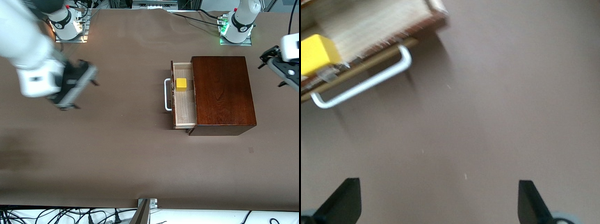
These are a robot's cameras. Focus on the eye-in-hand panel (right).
### Approach-axis distance from fingertips to the handle located at (368, 83), please. Answer in inches.
10.5 inches

### gripper to the handle located at (368, 83): go left or go right?
left

